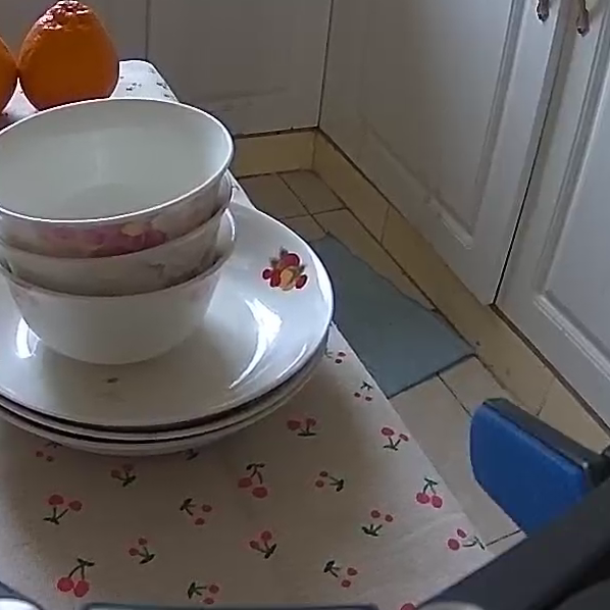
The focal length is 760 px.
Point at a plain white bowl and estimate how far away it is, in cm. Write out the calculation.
Location: (155, 267)
Edges: (7, 273), (217, 244)
Span in pixels = sqrt((217 - 7)^2 + (273 - 244)^2) = 212 px
True span ≈ 8.5 cm
Distance from the camera = focal length * true span / span in pixels = 760 * 8.5 / 212 = 30.5 cm
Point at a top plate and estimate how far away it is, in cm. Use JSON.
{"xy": [268, 314], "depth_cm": 36.7}
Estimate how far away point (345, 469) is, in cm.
31.6
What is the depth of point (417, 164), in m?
1.268
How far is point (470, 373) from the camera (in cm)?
114.4
